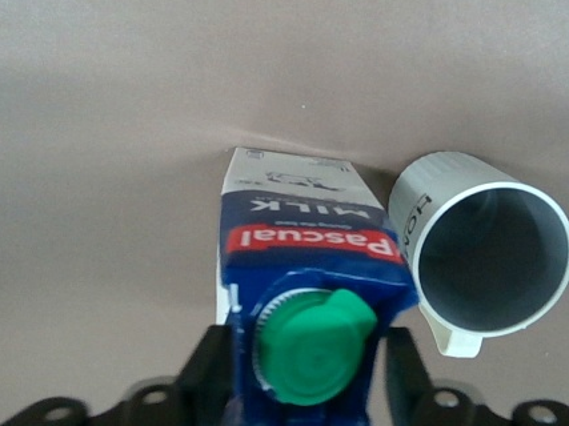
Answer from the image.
Input: how far to the milk located at (303, 266) from the fingertips
Output: 4.0cm
